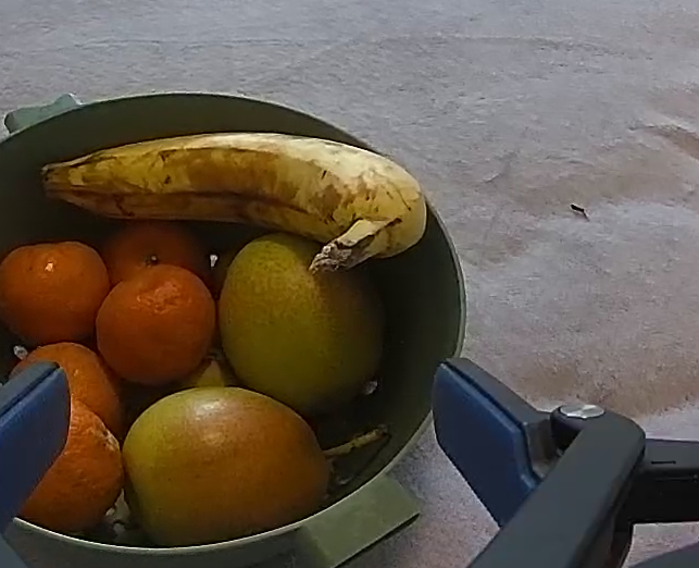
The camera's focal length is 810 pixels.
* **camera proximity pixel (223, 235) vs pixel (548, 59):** pixel (223, 235)
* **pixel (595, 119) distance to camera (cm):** 42.5
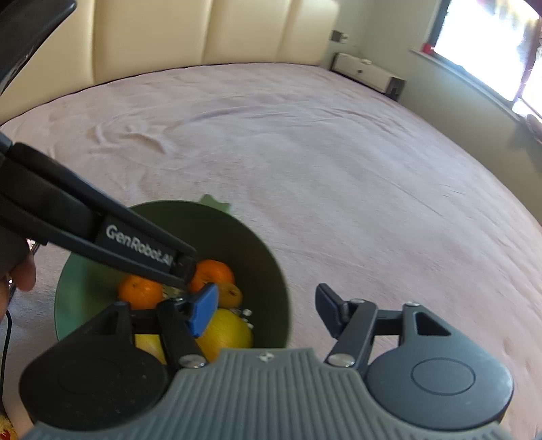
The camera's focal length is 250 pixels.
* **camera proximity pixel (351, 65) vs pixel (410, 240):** pixel (410, 240)
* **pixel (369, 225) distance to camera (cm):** 40.0
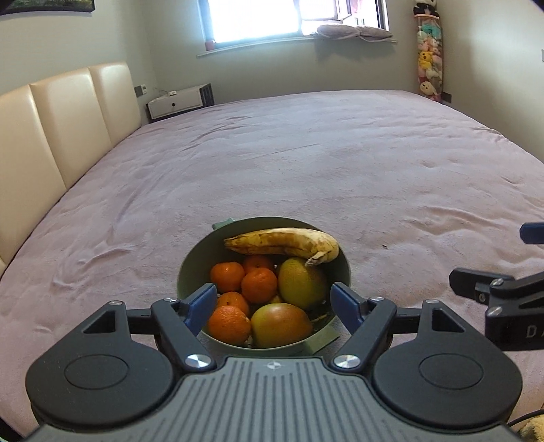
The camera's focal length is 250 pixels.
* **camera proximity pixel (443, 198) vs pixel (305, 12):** pixel (443, 198)
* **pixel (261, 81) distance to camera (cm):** 200.3
